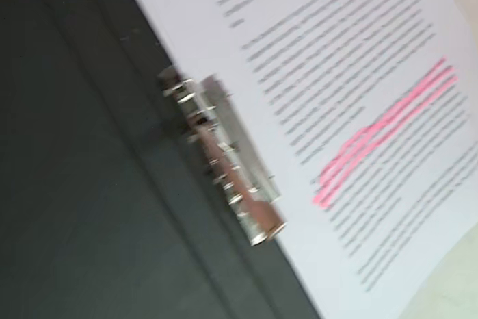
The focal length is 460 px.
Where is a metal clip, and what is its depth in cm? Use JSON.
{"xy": [202, 100], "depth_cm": 23.4}
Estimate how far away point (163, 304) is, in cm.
22.0
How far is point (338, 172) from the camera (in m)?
0.279
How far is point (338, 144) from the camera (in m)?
0.279
